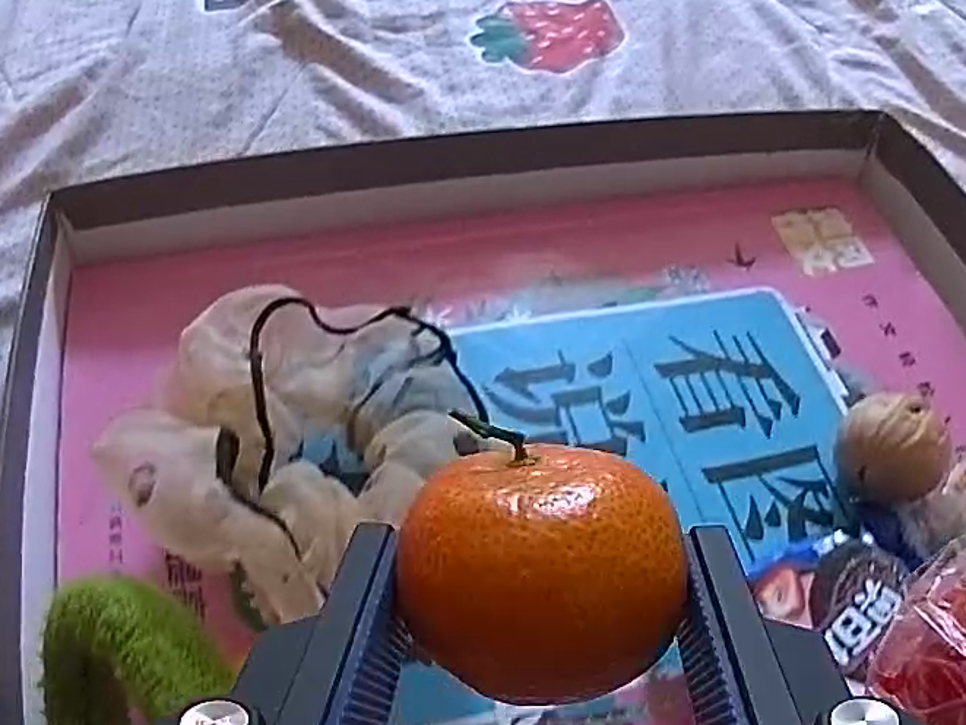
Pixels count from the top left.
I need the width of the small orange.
approx. 1.4 in
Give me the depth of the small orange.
approx. 4.0 in
